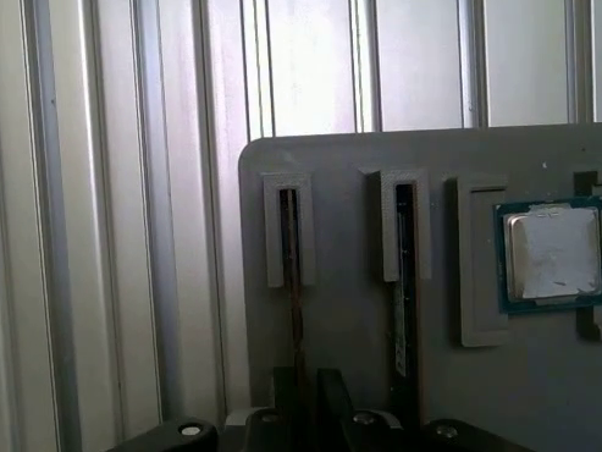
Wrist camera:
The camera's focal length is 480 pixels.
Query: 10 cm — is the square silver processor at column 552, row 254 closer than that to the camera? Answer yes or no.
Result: No
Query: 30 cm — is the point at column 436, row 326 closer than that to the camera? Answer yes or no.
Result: Yes
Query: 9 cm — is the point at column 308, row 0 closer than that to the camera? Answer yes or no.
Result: No
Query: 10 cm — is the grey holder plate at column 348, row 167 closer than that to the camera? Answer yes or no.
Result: No
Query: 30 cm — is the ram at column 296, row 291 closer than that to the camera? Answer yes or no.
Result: Yes
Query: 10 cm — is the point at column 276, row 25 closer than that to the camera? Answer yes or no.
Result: No
